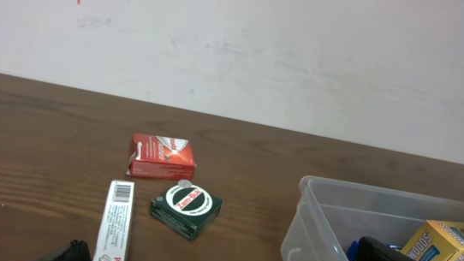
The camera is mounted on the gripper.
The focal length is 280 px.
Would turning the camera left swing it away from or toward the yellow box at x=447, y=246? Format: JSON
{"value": "away from"}
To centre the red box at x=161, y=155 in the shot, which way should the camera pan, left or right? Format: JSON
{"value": "left"}
